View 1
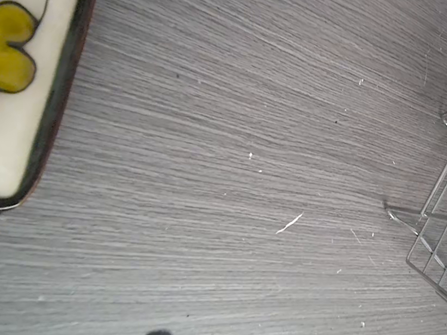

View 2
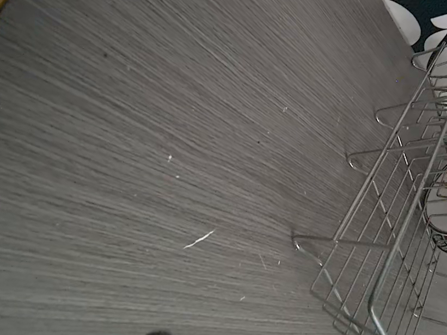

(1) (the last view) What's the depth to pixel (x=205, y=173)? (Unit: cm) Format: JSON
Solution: {"result_cm": 27.2}
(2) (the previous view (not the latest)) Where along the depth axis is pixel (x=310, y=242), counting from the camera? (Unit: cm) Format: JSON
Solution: {"result_cm": 27.7}
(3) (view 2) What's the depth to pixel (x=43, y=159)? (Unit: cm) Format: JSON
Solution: {"result_cm": 21.6}
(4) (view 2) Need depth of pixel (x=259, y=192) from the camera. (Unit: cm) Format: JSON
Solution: {"result_cm": 30.4}
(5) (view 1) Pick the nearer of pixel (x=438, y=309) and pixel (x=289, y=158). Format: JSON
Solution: {"result": "pixel (x=289, y=158)"}
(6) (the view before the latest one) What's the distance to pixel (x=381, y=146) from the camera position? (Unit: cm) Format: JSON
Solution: {"result_cm": 29.5}
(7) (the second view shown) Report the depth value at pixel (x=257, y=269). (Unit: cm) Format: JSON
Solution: {"result_cm": 30.4}
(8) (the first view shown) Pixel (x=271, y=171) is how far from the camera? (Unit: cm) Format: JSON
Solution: {"result_cm": 26.4}
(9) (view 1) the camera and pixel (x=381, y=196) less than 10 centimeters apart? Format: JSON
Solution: {"result": false}
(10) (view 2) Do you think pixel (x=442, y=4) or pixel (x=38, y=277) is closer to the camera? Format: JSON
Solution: {"result": "pixel (x=38, y=277)"}
